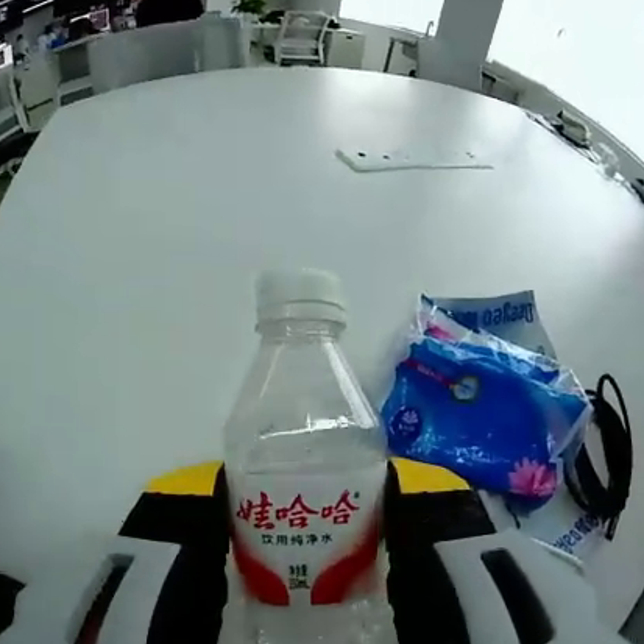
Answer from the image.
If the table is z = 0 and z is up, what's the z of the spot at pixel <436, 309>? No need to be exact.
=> 2 centimeters
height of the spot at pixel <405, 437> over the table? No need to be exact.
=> 2 centimeters
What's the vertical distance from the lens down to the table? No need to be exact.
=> 18 centimeters
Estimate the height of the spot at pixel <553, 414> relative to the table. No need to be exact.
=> 4 centimeters
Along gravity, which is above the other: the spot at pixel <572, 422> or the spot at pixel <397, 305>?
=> the spot at pixel <572, 422>
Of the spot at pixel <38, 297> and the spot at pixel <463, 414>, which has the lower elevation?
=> the spot at pixel <38, 297>
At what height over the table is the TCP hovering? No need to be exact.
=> 5 centimeters
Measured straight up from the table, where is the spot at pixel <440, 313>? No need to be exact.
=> 2 centimeters
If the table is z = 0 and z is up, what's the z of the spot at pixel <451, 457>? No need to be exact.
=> 2 centimeters
